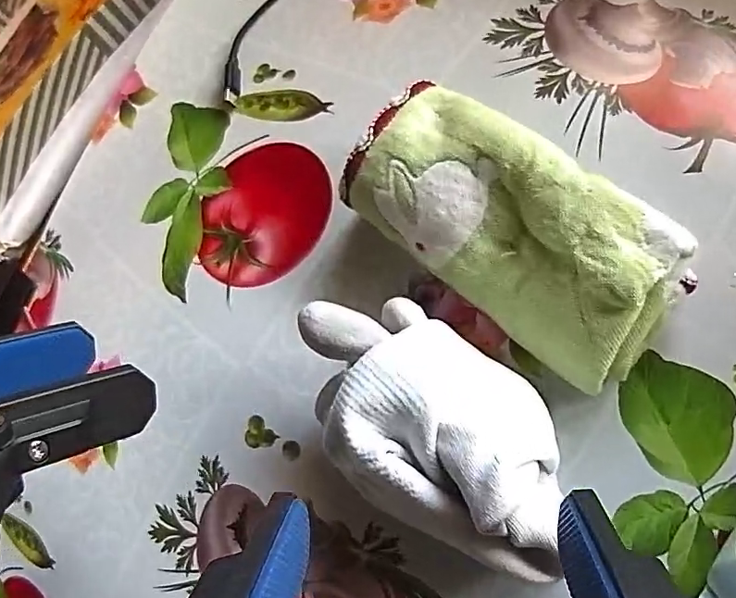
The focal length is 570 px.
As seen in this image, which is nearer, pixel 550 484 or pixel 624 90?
pixel 550 484

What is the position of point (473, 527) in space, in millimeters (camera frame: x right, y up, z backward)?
(27, -59, -137)

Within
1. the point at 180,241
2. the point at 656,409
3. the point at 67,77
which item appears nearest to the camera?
the point at 656,409

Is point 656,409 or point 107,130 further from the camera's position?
point 107,130

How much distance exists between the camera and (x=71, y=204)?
29.3 centimetres

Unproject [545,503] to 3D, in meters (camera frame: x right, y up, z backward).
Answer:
(0.045, -0.052, -0.133)

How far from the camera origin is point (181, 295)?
24.3 cm

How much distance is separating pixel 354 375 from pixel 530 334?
55 mm

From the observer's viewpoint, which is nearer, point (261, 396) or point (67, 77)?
point (261, 396)

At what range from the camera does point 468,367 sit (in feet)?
0.489

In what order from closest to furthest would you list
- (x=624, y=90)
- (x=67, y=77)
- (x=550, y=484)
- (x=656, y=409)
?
(x=550, y=484) < (x=656, y=409) < (x=624, y=90) < (x=67, y=77)

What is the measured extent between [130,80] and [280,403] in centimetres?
20.9

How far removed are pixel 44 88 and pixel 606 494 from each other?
39.0 cm

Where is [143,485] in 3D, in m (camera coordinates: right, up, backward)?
(-0.098, -0.077, -0.222)

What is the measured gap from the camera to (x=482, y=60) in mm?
226

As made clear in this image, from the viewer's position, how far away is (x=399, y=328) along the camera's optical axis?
0.161 m

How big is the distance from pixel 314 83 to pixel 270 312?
11.1cm

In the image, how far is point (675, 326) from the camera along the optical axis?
0.547ft

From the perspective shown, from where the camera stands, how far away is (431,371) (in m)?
0.144

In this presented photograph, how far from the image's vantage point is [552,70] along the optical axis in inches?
8.37

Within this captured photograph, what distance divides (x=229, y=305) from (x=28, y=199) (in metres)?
0.214

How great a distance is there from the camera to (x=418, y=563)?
17.3 cm

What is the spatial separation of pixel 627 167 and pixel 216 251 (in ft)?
0.561
